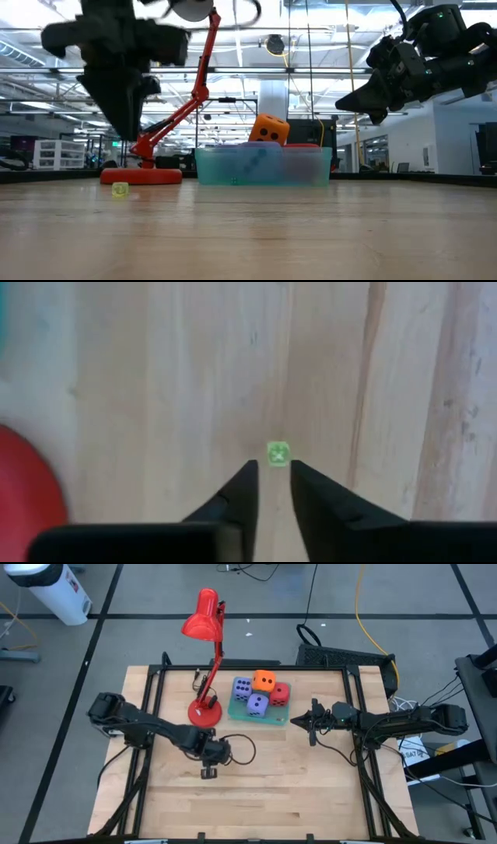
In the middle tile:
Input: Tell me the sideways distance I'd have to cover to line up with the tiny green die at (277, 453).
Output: 0.008m to the right.
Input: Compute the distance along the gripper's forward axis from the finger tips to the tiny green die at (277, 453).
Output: 0.055m.
